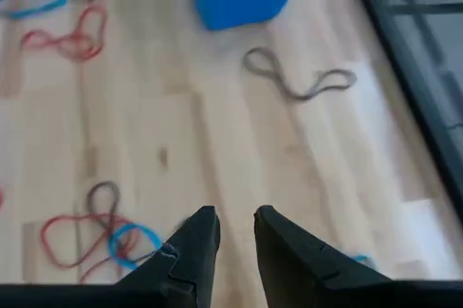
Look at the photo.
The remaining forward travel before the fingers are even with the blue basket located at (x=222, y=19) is 27.6cm.
